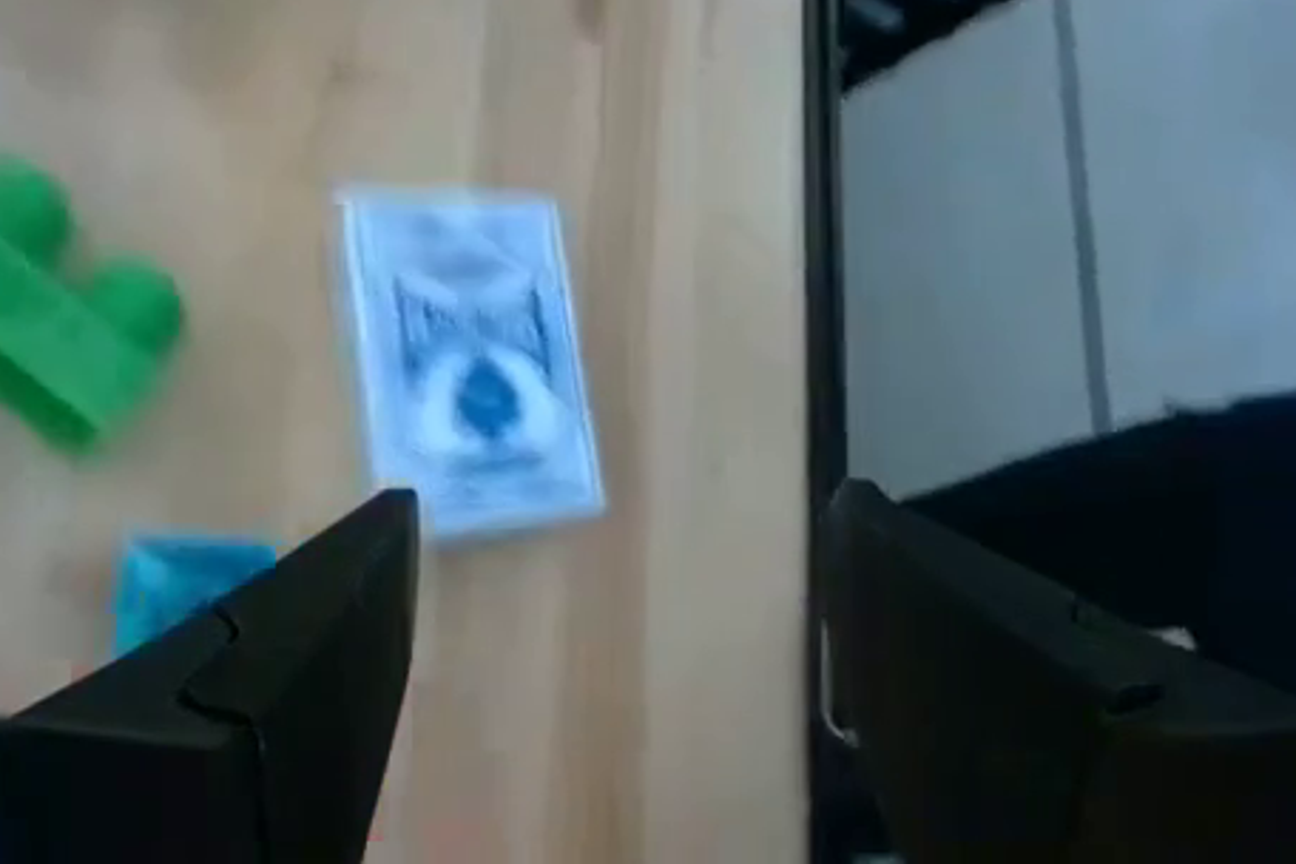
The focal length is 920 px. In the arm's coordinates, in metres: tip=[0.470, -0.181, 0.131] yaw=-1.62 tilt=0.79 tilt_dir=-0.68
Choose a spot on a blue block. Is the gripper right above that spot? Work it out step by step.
Blue block: at (186, 586)
Spot straight below the gripper: (286, 567)
Error right in the image ≈ -0.028 m
Error up in the image ≈ -0.005 m
Image right, in the arm's axes = (cos(yaw), sin(yaw)) = (cos(-1.62), sin(-1.62)) = (-0.049, -0.999)
Image up, in the arm's axes = (-sin(yaw), cos(yaw)) = (0.999, -0.049)
Move = error right · image right + error up · image up = -0.028 · (-0.049, -0.999) + (-0.005) · (0.999, -0.049) = (-0.004, 0.028) m
Target = tip + move = (0.470, -0.181) + (-0.004, 0.028) = (0.466, -0.153) m
Distance to move = √((-0.004)² + 0.028²) = 0.028 m
Lined up (within 0.02 m)? 0.028 ≥ 0.02, so no
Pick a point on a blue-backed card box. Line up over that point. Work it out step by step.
Blue-backed card box: at (467, 365)
Spot straight below the gripper: (286, 567)
Error right in the image ≈ 0.039 m
Error up in the image ≈ 0.053 m
Image right, in the arm's axes = (cos(yaw), sin(yaw)) = (cos(-1.62), sin(-1.62)) = (-0.049, -0.999)
Image up, in the arm's axes = (-sin(yaw), cos(yaw)) = (0.999, -0.049)
Move = error right · image right + error up · image up = 0.039 · (-0.049, -0.999) + 0.053 · (0.999, -0.049) = (0.051, -0.042) m
Target = tip + move = (0.470, -0.181) + (0.051, -0.042) = (0.521, -0.223) m
Distance to move = √(0.051² + (-0.042)²) = 0.066 m
Lined up to begin with (within 0.02 m)? 0.066 ≥ 0.02, so no
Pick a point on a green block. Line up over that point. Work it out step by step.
Green block: at (15, 294)
Spot straight below the gripper: (286, 567)
Error right in the image ≈ -0.068 m
Error up in the image ≈ 0.051 m
Image right, in the arm's axes = (cos(yaw), sin(yaw)) = (cos(-1.62), sin(-1.62)) = (-0.049, -0.999)
Image up, in the arm's axes = (-sin(yaw), cos(yaw)) = (0.999, -0.049)
Move = error right · image right + error up · image up = -0.068 · (-0.049, -0.999) + 0.051 · (0.999, -0.049) = (0.054, 0.065) m
Target = tip + move = (0.470, -0.181) + (0.054, 0.065) = (0.524, -0.116) m
Distance to move = √(0.054² + 0.065²) = 0.085 m
Lined up to begin with (within 0.02 m)? 0.085 ≥ 0.02, so no
